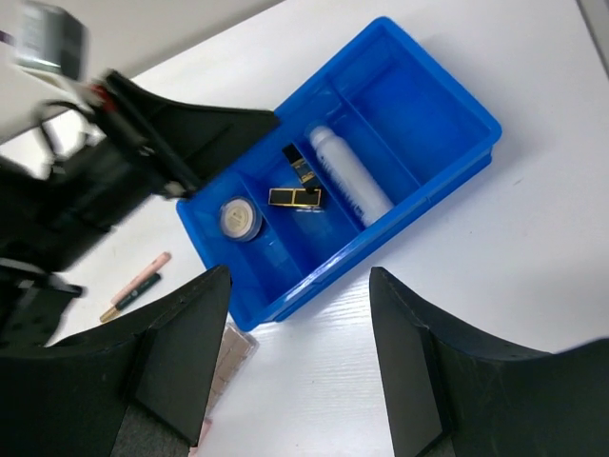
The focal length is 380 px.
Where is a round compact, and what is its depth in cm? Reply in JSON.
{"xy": [240, 216], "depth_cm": 50.8}
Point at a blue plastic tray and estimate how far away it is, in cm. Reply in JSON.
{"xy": [422, 135], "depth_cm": 45.9}
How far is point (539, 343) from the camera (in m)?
0.382
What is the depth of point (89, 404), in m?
0.058
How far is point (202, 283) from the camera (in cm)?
12.1
